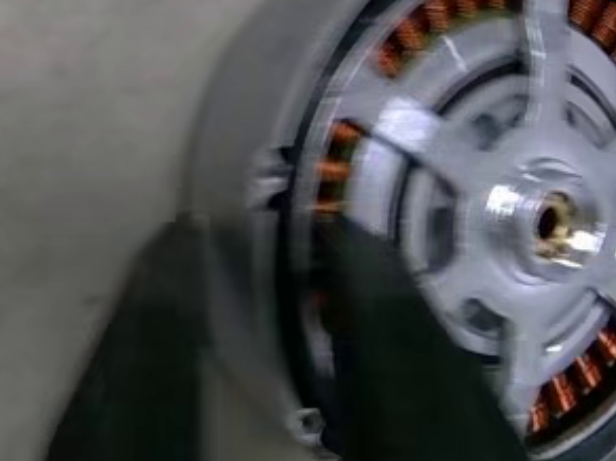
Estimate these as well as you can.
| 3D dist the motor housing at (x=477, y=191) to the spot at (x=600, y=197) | 20 mm. |
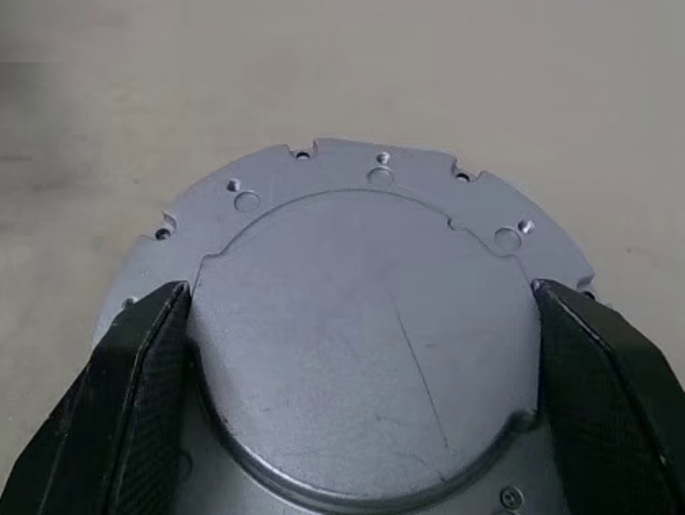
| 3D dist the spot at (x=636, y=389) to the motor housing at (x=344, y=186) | 56 mm. |
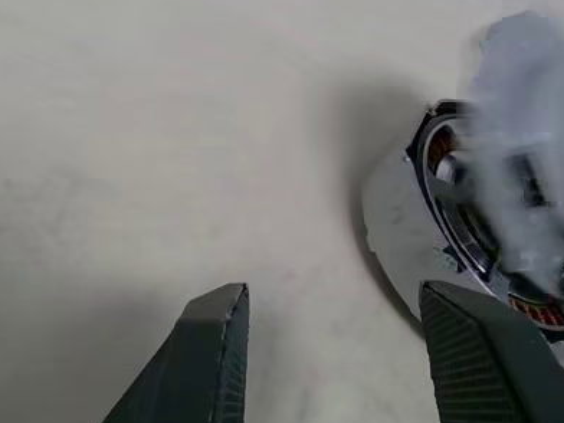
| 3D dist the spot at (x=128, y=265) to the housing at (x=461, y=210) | 98 mm. |
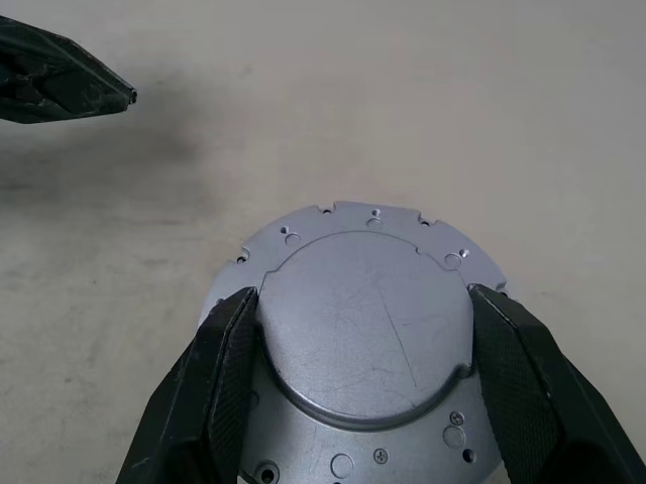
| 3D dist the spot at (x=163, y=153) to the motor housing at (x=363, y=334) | 134 mm. |
